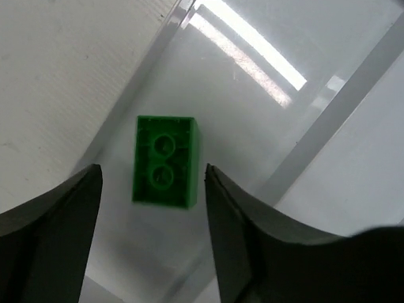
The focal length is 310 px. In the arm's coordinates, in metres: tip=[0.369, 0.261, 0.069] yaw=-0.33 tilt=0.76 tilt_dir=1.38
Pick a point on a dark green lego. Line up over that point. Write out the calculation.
Dark green lego: pixel (166, 160)
Going straight down, the gripper lands at: (158, 164)
Error right in the picture ≈ 0.003 m
Error up in the picture ≈ 0.002 m
Picture right, in the arm's axes = (cos(yaw), sin(yaw)) = (cos(-0.33), sin(-0.33)) = (0.946, -0.324)
Picture up, in the arm's axes = (-sin(yaw), cos(yaw)) = (0.324, 0.946)
Move = error right * picture right + error up * picture up = 0.003 * (0.946, -0.324) + 0.002 * (0.324, 0.946) = (0.003, 0.001) m
New position = tip + move = (0.369, 0.261) + (0.003, 0.001) = (0.372, 0.262) m
Length of the move = sqrt(0.003^2 + 0.001^2) = 0.003 m
Lined up before the move (within 0.02 m)? 0.003 < 0.02, so yes
